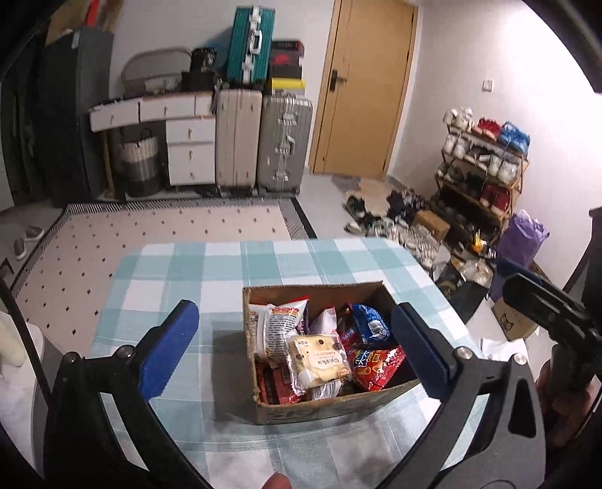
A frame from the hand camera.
i need the depth for pixel (216,60) Answer: ~1.4m
Does the gap between the lens and pixel (166,86) exceed 0.7m? Yes or no? Answer: Yes
Which is farther from the spot the photo was taken from, pixel (358,92) or pixel (134,158)? Answer: Pixel (358,92)
I'd like to know which is nearer the camera: pixel (222,283) or pixel (437,150). Answer: Pixel (222,283)
